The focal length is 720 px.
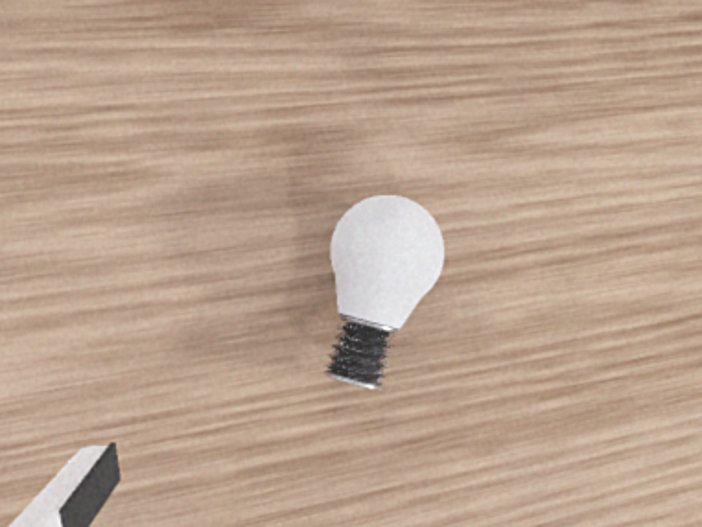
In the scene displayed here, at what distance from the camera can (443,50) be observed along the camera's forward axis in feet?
0.578

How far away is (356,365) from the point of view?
154 millimetres

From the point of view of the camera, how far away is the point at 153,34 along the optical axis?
0.535 ft

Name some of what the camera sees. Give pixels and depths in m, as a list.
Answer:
- bulb (378, 281): 0.150 m

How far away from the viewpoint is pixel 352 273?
0.152 m

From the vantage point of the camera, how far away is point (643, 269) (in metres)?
0.188

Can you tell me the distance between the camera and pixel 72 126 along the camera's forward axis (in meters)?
0.160

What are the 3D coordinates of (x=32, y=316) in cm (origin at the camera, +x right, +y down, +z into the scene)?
(-6.6, 1.1, 15.8)

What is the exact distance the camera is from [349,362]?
0.506 ft

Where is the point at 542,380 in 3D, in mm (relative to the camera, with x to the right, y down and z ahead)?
(49, 30, 182)

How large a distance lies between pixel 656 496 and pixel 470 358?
68mm

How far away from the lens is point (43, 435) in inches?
6.23

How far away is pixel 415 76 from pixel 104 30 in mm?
69
